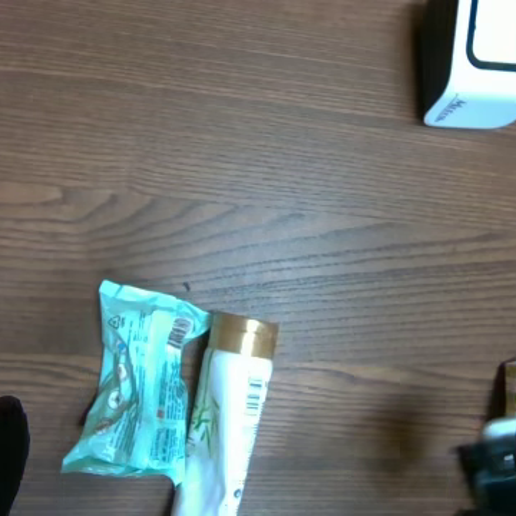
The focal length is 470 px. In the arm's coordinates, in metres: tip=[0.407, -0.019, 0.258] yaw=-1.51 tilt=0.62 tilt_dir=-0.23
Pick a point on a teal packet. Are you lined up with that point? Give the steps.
Teal packet: pixel (142, 363)
Where the gripper would land if lowered vertically: (190, 350)
Offset right in the picture ≈ -0.032 m
Offset up in the picture ≈ -0.007 m
Picture right, in the arm's axes = (cos(yaw), sin(yaw)) = (cos(-1.51), sin(-1.51)) = (0.061, -0.998)
Picture up, in the arm's axes = (-sin(yaw), cos(yaw)) = (0.998, 0.061)
Move = offset right × picture right + offset up × picture up = -0.032 × (0.061, -0.998) + (-0.007) × (0.998, 0.061) = (-0.009, 0.032) m
New position = tip + move = (0.407, -0.019) + (-0.009, 0.032) = (0.398, 0.013) m
Distance to move = √((-0.009)² + 0.032²) = 0.033 m
Lined up (within 0.02 m)? 0.033 ≥ 0.02, so no
